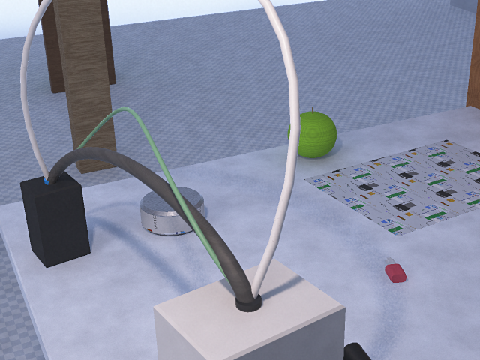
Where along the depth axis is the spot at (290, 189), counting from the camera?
about 458 millimeters
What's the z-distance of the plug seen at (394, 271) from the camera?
about 768 millimeters
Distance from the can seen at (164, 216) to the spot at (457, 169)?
about 473 millimeters
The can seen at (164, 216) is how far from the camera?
about 866 millimeters
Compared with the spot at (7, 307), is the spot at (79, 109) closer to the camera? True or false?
false
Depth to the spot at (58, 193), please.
about 794 millimeters
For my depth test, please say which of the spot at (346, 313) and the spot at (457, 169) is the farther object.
the spot at (457, 169)
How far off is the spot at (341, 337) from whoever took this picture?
about 480 millimeters
